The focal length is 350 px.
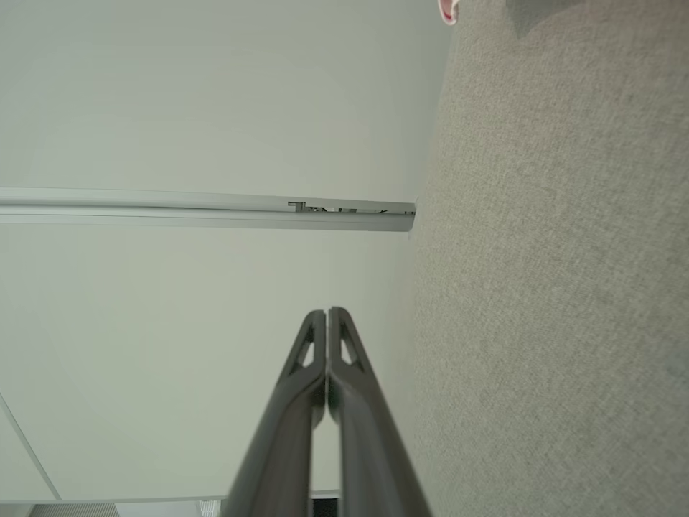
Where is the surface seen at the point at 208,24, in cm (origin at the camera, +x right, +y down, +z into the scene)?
(-19.8, -34.3, 50.0)

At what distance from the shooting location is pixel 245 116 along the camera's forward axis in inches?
21.67

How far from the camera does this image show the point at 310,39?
1.720ft

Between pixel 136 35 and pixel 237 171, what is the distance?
23.9cm

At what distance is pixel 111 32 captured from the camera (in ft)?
1.584

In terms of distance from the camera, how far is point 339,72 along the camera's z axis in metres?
0.543

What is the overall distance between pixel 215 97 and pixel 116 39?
6.26 inches

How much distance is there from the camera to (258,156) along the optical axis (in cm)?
57.9

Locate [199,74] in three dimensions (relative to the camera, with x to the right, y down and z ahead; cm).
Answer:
(-22.0, -27.9, 52.1)

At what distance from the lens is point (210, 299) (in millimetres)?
669

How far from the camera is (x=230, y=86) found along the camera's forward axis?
1.744ft

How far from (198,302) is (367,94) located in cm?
47.9

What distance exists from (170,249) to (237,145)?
225 millimetres

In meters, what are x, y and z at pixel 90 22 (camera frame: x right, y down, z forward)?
(-0.366, -0.342, 0.475)

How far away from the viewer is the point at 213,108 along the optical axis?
0.540 m

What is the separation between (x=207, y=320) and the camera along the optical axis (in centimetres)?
68.5

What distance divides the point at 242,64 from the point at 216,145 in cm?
12.9

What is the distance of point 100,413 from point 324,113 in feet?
2.586
